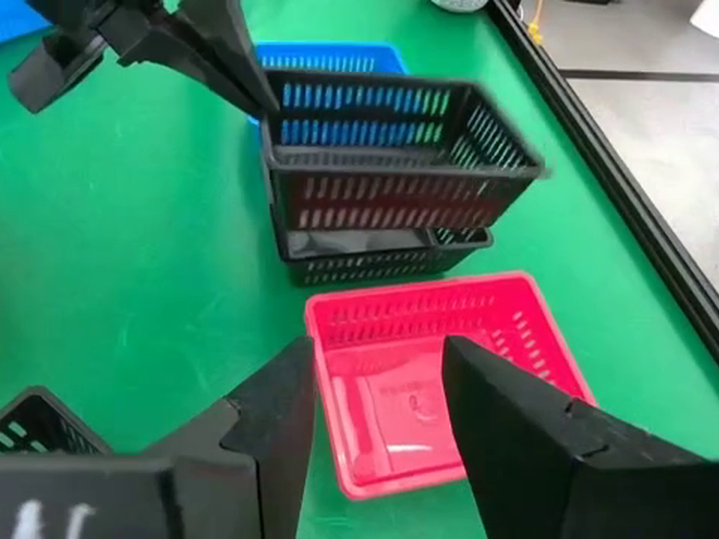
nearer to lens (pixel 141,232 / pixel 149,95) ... pixel 141,232
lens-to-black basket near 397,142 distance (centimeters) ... 34.1
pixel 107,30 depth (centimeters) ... 21.8
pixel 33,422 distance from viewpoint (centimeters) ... 23.4
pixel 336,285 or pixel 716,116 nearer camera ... pixel 336,285
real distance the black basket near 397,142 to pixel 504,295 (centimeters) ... 12.6
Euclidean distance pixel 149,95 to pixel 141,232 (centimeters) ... 16.4
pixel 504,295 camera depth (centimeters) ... 32.1
